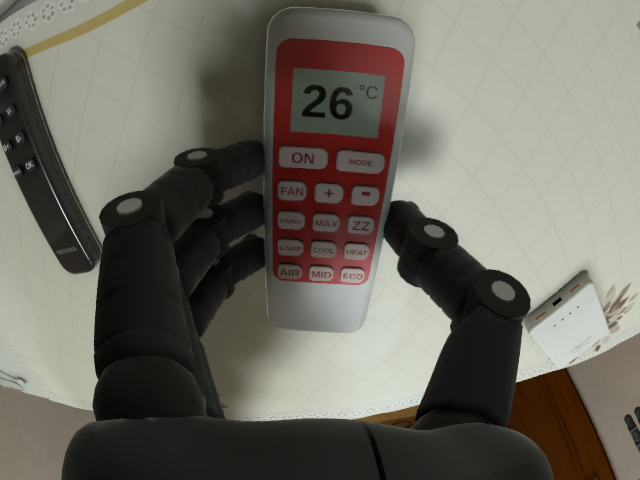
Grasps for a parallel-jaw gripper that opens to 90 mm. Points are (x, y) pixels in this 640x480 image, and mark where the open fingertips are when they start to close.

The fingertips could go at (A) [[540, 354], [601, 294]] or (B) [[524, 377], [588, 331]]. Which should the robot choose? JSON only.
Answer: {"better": "A", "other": "finger_hits_object"}

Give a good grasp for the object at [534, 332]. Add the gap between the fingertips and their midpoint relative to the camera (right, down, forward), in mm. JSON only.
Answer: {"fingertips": [[534, 350], [603, 296]], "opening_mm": 90, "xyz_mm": [246, 83, 245]}

